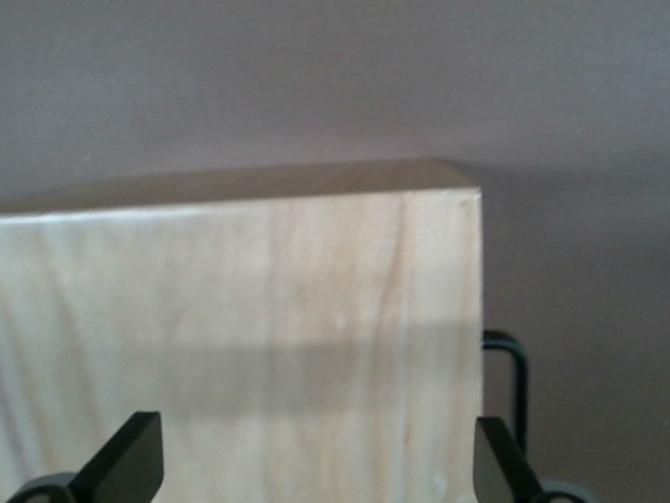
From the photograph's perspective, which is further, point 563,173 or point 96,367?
point 563,173

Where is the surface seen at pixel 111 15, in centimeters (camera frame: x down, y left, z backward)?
(-18.3, 17.4, -41.4)

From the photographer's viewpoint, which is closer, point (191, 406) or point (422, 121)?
point (191, 406)

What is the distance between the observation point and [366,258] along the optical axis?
22.8 cm

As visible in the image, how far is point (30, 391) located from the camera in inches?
10.04

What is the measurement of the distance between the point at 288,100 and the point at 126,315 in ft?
0.777

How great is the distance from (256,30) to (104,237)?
0.242 meters

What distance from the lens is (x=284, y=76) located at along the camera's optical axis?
414mm

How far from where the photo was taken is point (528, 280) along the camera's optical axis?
1.434 feet

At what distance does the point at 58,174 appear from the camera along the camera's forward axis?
0.448 metres

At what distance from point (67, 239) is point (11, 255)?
28 millimetres

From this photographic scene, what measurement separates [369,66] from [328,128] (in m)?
0.057

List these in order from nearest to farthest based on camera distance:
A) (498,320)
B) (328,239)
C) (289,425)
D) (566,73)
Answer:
(328,239) → (289,425) → (566,73) → (498,320)

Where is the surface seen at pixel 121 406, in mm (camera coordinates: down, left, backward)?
(73, 100, -253)

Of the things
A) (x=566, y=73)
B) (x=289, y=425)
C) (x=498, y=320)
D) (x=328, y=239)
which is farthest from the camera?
(x=498, y=320)

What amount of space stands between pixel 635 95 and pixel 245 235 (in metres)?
0.336

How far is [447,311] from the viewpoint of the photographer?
0.757 ft

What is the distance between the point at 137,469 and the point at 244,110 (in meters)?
0.332

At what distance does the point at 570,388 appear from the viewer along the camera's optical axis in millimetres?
457

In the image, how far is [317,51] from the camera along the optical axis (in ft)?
1.338

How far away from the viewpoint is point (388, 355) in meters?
0.237

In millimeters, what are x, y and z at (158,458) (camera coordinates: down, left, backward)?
(59, 50, -152)

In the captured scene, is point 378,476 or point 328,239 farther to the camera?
point 378,476
